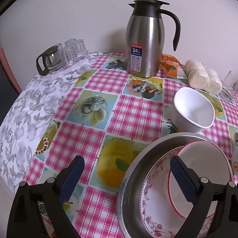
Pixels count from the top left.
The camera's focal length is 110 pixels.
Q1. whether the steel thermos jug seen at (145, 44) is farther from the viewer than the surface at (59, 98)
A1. No.

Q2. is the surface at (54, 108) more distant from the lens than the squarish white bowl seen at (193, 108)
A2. Yes.

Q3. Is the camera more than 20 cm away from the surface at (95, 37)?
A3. Yes.

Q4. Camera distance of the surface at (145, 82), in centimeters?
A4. 34.2 cm.

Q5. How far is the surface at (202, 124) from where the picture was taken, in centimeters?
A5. 22.0 cm.

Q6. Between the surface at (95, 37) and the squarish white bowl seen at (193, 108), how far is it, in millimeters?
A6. 535 mm.

